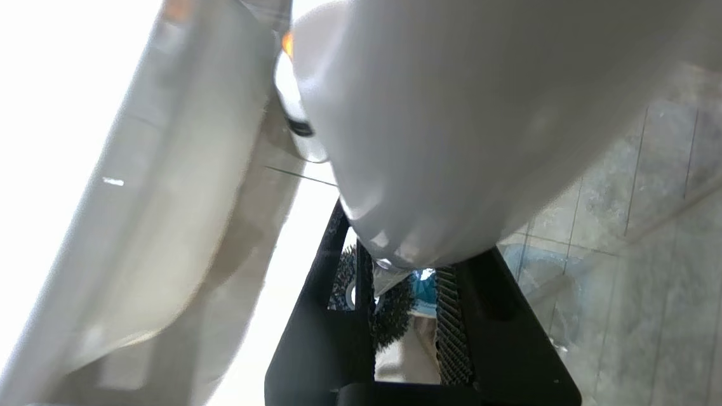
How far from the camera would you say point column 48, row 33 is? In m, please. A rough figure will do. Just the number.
0.23

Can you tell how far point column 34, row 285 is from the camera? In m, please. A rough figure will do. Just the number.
0.22

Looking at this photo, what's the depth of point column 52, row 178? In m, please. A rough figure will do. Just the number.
0.23

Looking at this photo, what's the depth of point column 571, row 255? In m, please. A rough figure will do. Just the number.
0.63

